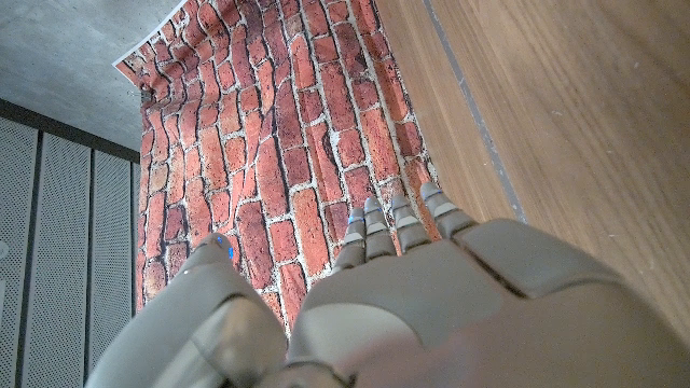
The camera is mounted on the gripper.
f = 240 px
### In terms of distance to the camera, which is greater: point <123, 299> or point <587, 233>?
point <123, 299>

### Let me know the depth of point <528, 50>. In centimeters, please.
approx. 18.1 centimeters

### What distance is point <520, 93> from the camera at, in centimeters?
approx. 20.4 centimeters

### From this vantage point, how far off is point <68, 29>, in centimeters?
approx. 84.0 centimeters

### Where along the depth axis is point <266, 154>, counting from the camera, in centimeters?
approx. 60.1 centimeters

